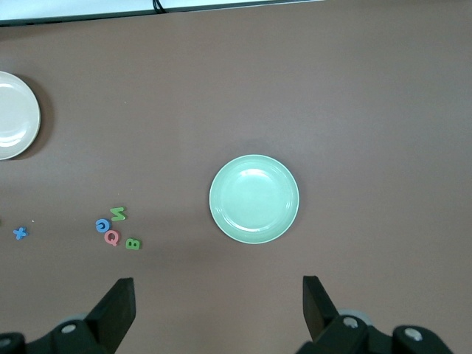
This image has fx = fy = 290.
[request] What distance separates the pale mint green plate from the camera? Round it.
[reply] About 26 inches.
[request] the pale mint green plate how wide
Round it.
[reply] About 8 inches.
